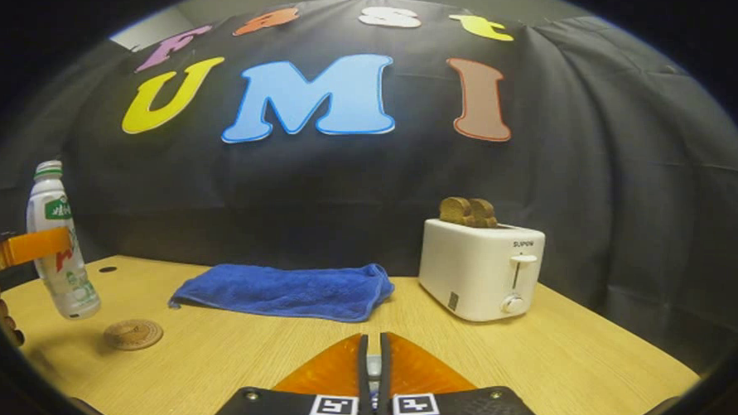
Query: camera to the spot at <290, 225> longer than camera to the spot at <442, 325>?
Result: yep
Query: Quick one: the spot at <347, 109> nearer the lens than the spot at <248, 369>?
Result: nope
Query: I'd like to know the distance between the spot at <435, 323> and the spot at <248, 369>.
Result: My estimate is 27.9 centimetres.
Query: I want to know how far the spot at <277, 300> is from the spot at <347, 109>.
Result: Just about 43.9 centimetres.
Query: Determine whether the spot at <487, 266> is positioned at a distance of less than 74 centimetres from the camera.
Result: yep
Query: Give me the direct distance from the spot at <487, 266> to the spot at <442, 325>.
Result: It's about 12.4 centimetres.
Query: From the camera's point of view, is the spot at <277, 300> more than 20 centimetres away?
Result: yep
